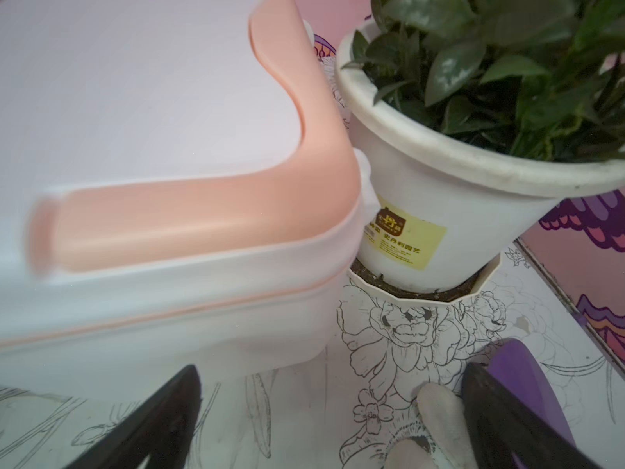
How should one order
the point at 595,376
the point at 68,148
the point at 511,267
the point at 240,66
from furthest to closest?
the point at 511,267, the point at 595,376, the point at 240,66, the point at 68,148

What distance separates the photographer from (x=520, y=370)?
17.9cm

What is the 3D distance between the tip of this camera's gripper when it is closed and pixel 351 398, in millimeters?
101

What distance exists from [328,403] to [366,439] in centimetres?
3.0

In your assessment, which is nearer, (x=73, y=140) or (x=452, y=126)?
(x=73, y=140)

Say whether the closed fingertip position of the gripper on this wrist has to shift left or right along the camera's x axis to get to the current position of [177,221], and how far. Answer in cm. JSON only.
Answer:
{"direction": "left", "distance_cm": 3.9}

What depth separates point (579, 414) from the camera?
17.1cm

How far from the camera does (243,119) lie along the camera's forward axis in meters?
0.086

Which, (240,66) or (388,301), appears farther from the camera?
(388,301)

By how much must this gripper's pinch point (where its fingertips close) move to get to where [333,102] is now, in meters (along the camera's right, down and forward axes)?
(0.001, -0.095, 0.002)

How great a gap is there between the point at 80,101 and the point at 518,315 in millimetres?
291

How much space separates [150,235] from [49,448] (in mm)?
194

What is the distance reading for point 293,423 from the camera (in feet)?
0.562

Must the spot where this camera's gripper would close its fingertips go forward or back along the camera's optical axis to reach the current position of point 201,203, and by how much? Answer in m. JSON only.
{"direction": "back", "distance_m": 0.029}

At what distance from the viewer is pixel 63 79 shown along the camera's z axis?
9.2cm

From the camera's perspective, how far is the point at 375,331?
202mm

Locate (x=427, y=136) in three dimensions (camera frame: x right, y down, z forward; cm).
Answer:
(4.6, -3.7, 10.2)

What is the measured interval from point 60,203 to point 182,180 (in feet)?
0.087

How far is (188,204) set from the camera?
0.220 feet

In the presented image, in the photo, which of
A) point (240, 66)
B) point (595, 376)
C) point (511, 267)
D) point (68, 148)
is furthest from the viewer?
point (511, 267)

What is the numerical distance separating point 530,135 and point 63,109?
0.163m

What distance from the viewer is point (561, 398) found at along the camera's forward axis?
177 millimetres

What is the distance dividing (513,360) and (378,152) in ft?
0.574

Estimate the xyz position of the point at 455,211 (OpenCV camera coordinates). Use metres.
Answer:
(0.072, -0.011, 0.129)

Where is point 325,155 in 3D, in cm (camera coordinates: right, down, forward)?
(0.4, -2.3, 8.0)

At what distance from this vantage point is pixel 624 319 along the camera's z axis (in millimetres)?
218

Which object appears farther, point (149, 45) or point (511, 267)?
point (511, 267)
